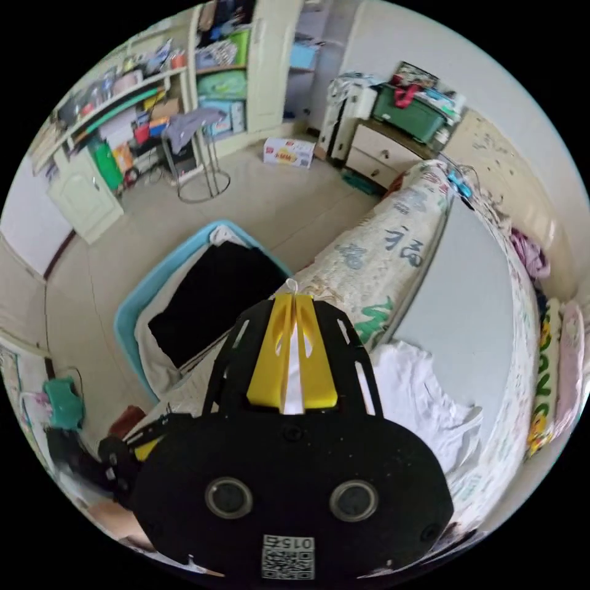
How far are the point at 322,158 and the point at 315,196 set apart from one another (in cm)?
56.7

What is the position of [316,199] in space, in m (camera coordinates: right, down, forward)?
(0.148, -0.722, 1.111)

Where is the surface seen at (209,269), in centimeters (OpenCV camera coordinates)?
(-27.0, -9.9, 50.2)

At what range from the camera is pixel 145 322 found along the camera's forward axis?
0.46 meters

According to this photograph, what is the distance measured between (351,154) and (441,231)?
1.14 meters

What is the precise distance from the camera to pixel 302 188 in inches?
45.01

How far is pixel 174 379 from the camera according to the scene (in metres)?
0.41

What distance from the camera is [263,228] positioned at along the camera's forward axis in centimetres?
96.1

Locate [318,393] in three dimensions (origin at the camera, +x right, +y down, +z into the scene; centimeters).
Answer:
(0.8, 3.6, 6.1)

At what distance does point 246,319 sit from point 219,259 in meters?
0.49

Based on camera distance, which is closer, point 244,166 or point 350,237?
point 350,237

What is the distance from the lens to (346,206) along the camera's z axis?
3.667ft

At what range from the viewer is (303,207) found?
41.88 inches

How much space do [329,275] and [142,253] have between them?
1.18 metres

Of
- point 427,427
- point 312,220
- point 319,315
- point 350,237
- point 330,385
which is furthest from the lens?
point 312,220

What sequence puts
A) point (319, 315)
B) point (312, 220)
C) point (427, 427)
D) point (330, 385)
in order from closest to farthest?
1. point (330, 385)
2. point (319, 315)
3. point (427, 427)
4. point (312, 220)

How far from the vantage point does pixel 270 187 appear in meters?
1.11

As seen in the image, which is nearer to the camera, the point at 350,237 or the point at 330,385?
the point at 330,385

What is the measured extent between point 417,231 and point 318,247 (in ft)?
1.95

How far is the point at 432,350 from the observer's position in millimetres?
269

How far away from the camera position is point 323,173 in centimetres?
125.6

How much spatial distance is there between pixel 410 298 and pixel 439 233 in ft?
1.03

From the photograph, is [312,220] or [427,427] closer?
[427,427]
